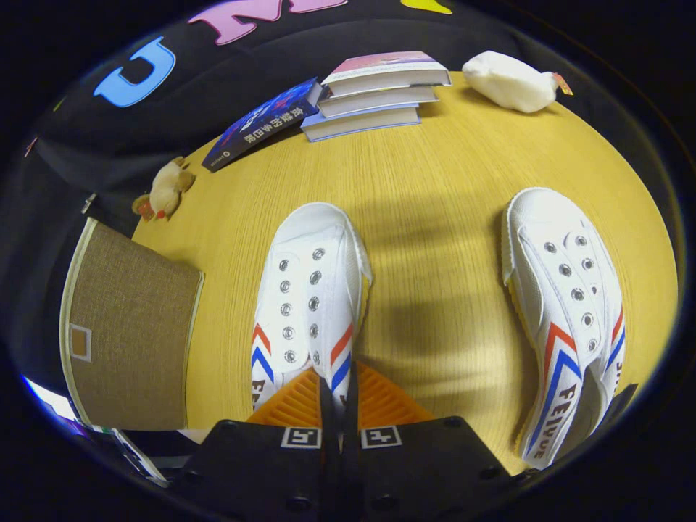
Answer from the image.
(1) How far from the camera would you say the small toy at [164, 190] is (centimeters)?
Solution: 39.4 centimetres
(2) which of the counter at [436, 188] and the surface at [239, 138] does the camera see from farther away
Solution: the surface at [239, 138]
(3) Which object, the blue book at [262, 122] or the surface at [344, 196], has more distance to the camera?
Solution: the blue book at [262, 122]
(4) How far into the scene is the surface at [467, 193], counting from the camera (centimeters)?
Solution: 19.3 centimetres
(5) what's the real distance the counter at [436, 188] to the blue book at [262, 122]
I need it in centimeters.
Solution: 30.2 centimetres
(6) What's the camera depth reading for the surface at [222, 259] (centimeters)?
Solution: 27.2 centimetres
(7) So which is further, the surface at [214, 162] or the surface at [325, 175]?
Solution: the surface at [214, 162]
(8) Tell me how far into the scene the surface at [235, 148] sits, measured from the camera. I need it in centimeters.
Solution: 35.5 centimetres
